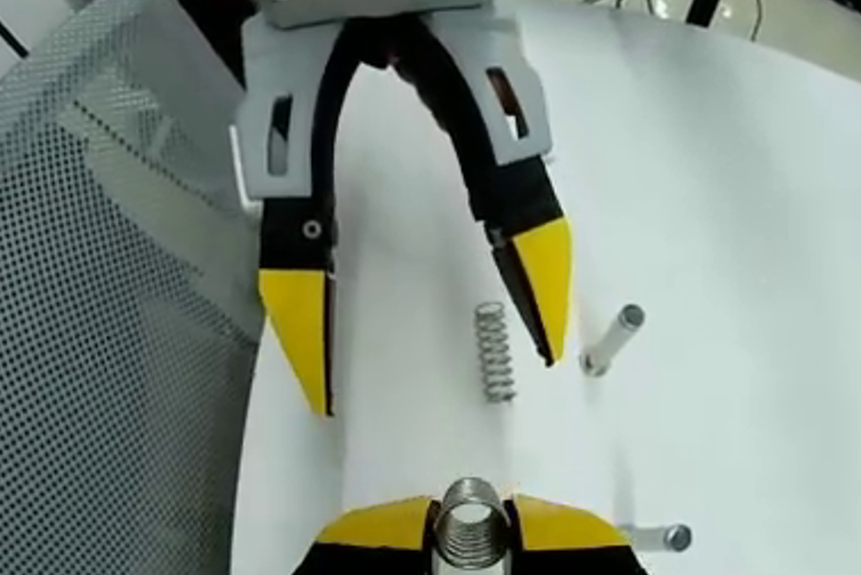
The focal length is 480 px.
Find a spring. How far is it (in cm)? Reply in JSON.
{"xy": [494, 351], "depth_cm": 24.6}
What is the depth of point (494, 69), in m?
0.145
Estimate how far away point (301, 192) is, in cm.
13.5
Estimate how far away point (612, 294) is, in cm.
27.0
